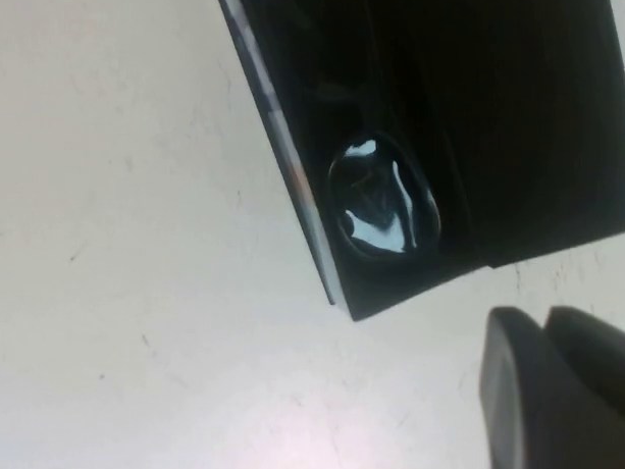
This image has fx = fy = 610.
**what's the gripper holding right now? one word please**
nothing

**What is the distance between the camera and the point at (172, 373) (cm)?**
roughly 27.4 centimetres

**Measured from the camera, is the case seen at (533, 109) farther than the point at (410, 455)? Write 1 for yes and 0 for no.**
0

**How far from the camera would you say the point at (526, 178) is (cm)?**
roughly 25.1 centimetres

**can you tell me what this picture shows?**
a flat-sided black object with a shiny oval spot sits on a scuffed white surface, with dark gripper fingers at the lower right.

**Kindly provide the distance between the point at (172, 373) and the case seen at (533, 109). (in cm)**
roughly 18.8 centimetres

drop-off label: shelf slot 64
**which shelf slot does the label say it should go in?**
it should go in shelf slot 64.

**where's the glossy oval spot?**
it's on the black object, near its bottom end.

